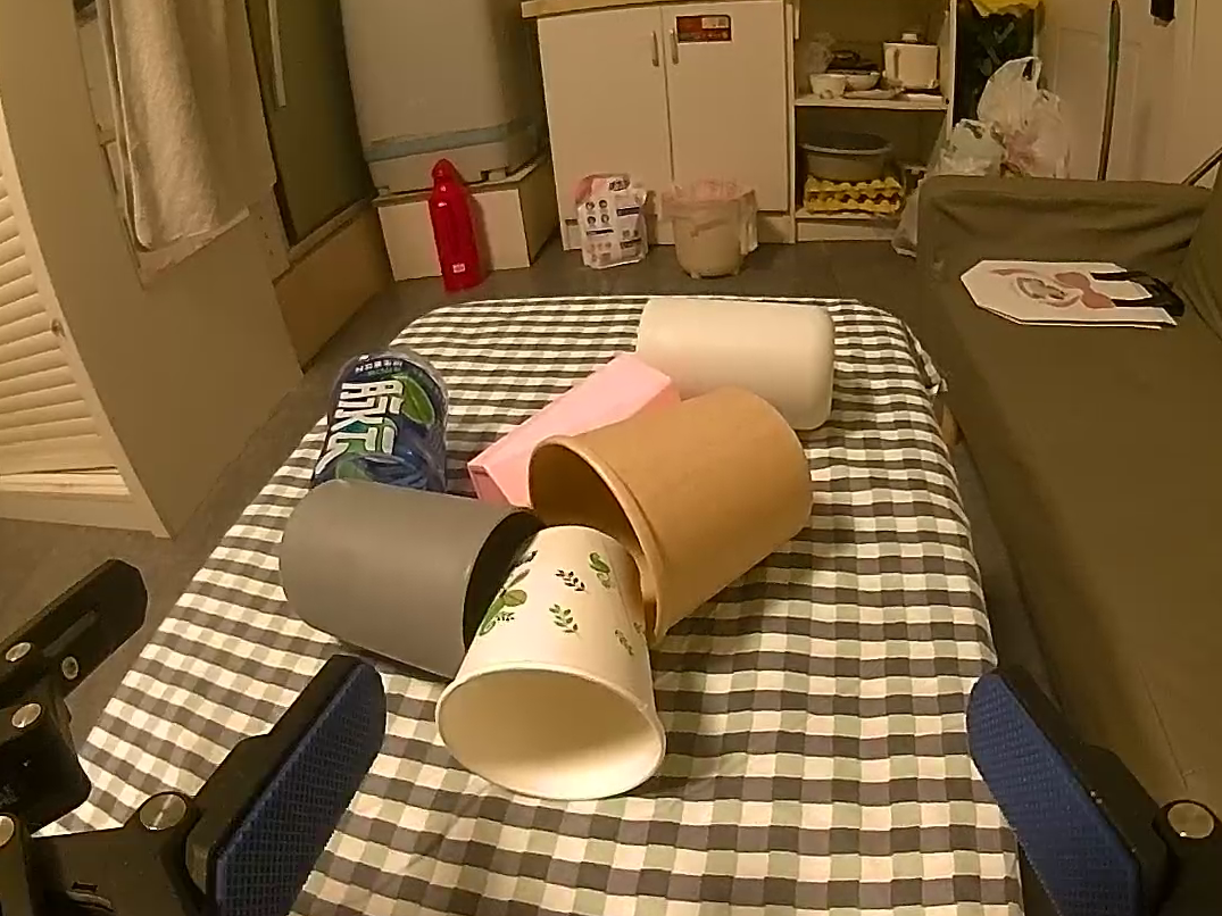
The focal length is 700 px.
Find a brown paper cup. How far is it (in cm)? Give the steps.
Pixel: (701, 485)
Endpoints: (626, 420), (742, 575)
Size in the image = √((742 − 626)² + (575 − 420)²) = 194 px
Real size ≈ 7.3 cm
Distance from the camera = focal length × real size / size in the image = 700 × 7.3 / 194 = 26.3 cm
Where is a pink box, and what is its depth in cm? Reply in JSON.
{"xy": [625, 383], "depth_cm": 33.1}
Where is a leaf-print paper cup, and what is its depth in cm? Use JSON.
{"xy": [550, 701], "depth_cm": 21.4}
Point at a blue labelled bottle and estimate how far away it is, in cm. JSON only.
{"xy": [385, 424], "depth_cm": 30.6}
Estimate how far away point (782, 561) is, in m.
0.309
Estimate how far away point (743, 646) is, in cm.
27.3
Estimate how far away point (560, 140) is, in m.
1.892
